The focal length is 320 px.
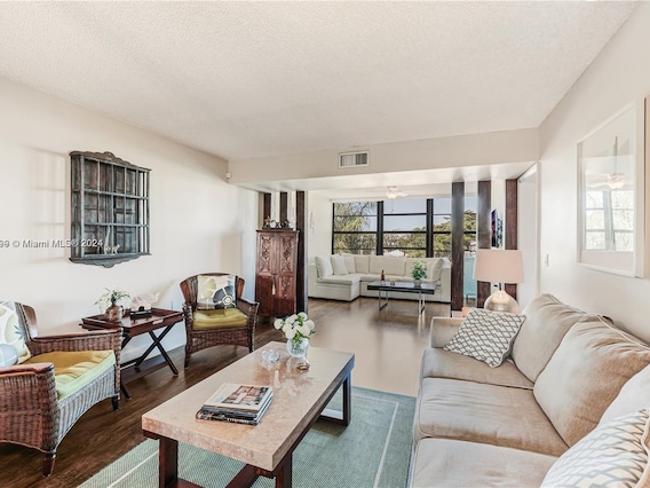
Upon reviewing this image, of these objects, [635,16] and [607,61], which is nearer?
[635,16]

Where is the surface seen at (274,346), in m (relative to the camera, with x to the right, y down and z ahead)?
(-0.40, 0.81, 2.55)

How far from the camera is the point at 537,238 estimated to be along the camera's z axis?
3200mm

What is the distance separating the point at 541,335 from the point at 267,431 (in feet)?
5.29

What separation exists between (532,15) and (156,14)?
1977mm

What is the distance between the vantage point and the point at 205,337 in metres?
3.34

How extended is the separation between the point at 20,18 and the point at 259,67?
1.29 meters

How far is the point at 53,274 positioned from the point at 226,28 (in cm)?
245

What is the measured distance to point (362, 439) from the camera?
6.72ft

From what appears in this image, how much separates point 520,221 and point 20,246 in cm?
504

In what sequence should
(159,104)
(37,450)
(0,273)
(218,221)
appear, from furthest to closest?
1. (218,221)
2. (159,104)
3. (0,273)
4. (37,450)

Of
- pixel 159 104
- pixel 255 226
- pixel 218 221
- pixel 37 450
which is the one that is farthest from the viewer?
pixel 255 226

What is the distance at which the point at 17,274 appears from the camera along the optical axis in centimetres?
246

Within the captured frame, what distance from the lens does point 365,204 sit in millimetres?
8351

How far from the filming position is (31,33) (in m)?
1.87

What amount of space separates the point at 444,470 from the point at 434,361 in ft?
3.62

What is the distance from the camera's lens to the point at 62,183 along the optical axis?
278 cm

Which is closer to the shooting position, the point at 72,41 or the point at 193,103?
the point at 72,41

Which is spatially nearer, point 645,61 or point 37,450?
point 645,61

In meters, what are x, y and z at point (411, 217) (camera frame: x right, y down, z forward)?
(2.11, -0.66, 7.89)

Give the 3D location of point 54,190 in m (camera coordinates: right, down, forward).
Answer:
(-2.29, -0.45, 2.71)

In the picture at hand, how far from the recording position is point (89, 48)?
2.00m

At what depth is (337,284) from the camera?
6893 mm
